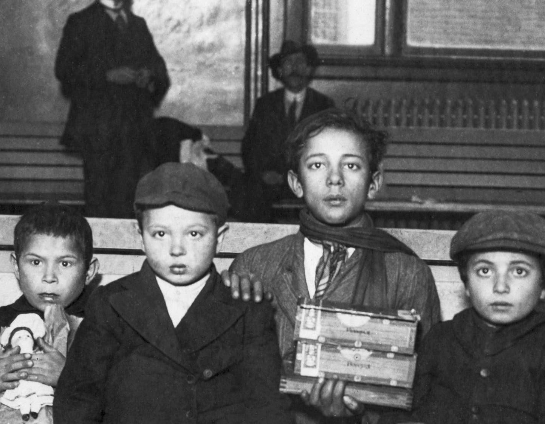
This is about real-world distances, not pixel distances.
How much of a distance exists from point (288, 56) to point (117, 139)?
1.34 meters

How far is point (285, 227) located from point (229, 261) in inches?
12.9

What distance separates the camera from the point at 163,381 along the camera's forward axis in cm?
356

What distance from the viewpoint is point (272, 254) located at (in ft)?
12.7

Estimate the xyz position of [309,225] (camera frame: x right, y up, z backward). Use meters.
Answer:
(0.09, -0.03, -3.74)

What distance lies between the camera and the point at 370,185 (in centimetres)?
378

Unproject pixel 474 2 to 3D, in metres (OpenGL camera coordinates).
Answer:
(1.50, 1.56, -11.12)

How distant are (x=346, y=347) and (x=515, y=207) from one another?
6665mm

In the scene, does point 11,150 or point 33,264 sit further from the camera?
point 11,150

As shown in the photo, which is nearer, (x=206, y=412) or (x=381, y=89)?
(x=206, y=412)

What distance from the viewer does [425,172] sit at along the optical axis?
33.9 ft

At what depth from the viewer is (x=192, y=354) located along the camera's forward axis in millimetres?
3561

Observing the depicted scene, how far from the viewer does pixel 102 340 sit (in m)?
3.58

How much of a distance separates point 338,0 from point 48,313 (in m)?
7.70

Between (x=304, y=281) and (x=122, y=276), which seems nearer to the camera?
(x=304, y=281)

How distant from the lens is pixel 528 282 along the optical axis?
3.44m

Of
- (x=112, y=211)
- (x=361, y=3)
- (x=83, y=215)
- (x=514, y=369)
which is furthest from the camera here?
(x=361, y=3)

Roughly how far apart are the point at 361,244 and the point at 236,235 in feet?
4.25

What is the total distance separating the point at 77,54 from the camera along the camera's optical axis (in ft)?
31.6

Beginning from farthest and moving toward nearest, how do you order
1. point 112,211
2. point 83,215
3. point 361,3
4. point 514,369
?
point 361,3 → point 112,211 → point 83,215 → point 514,369

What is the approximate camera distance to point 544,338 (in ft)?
11.3

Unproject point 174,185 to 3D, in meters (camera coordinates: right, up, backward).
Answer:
(-0.23, 0.06, -3.54)

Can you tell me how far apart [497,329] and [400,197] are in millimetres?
6512
